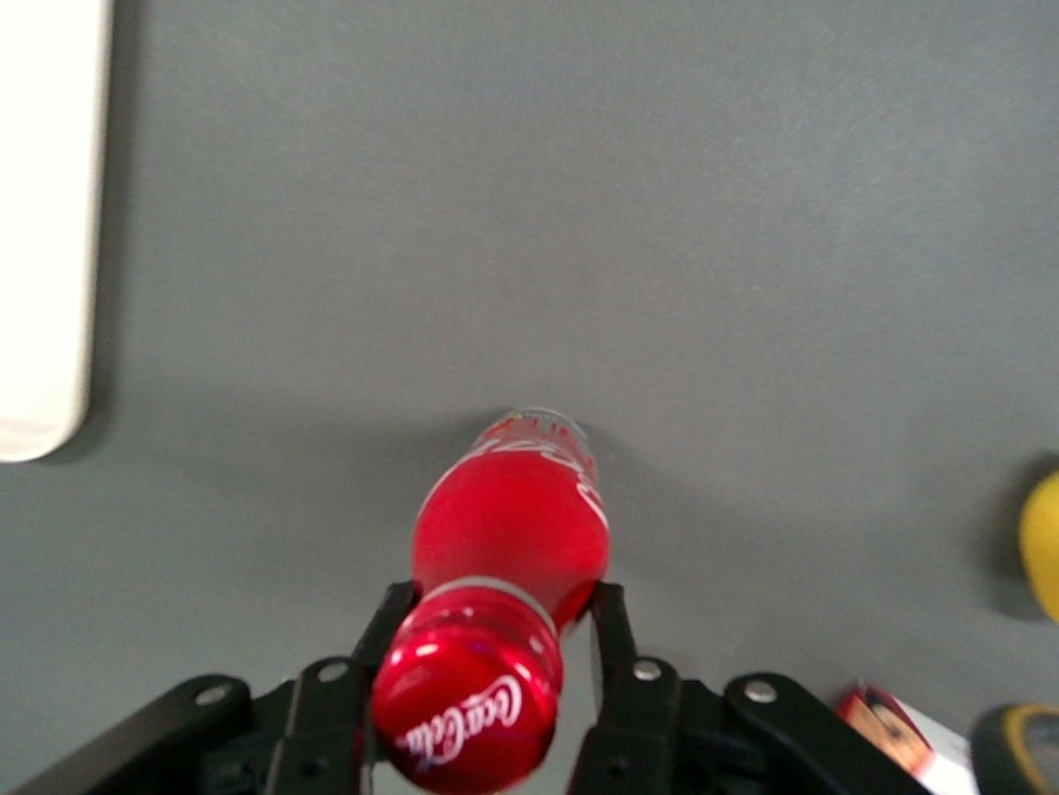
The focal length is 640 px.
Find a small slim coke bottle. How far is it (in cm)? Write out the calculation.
Position in the image: (513, 542)
Edge pixels: (415, 576), (568, 625)
Size in pixels = √((568 - 415)² + (625 - 576)²) = 161 px
True size ≈ 3.6 cm
Distance = focal length × true size / size in pixels = 640 × 3.6 / 161 = 14.3 cm
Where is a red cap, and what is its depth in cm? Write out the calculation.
Position in the image: (465, 696)
Edge pixels: (377, 675), (556, 705)
Size in pixels = √((556 - 377)² + (705 - 675)²) = 181 px
True size ≈ 3.0 cm
Distance = focal length × true size / size in pixels = 640 × 3.0 / 181 = 10.6 cm
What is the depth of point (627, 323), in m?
0.288
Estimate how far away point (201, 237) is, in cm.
28.5
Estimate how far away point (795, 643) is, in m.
0.315
